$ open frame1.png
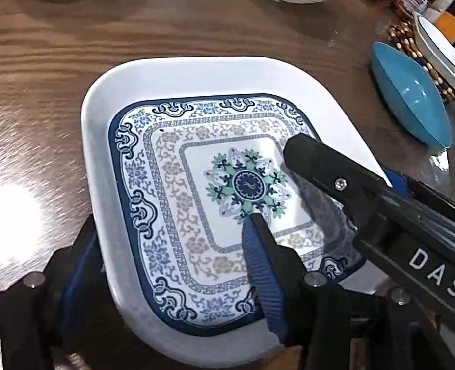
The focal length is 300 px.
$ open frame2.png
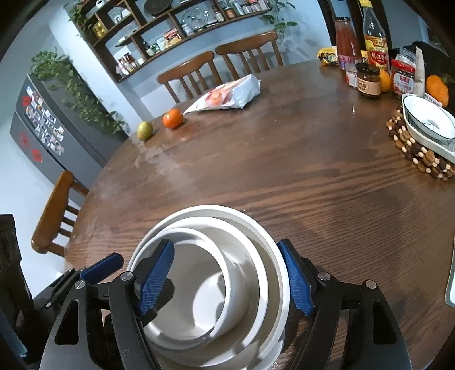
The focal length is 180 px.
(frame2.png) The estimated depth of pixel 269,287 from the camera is 9.2cm.
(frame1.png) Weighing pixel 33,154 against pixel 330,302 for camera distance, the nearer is pixel 330,302.
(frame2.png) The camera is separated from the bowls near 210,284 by 13.9cm.
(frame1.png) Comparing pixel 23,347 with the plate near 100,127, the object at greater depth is the plate near 100,127.
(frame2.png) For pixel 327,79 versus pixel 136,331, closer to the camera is pixel 136,331.
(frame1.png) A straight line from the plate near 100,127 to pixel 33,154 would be 4.1cm long.
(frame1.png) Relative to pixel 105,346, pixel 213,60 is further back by 4.6cm.
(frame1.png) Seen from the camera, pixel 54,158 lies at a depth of 13.3cm.
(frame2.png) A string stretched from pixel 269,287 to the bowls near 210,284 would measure 6.6cm.
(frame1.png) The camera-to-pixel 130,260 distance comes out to 11.0cm.
